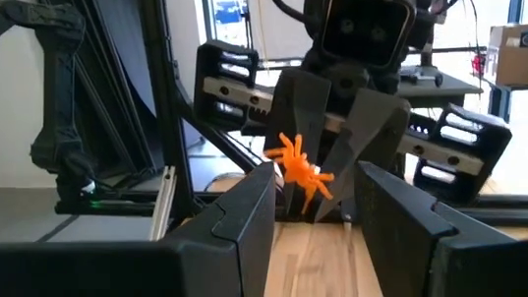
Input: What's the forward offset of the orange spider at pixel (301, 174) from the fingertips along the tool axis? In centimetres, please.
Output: 1.3 cm
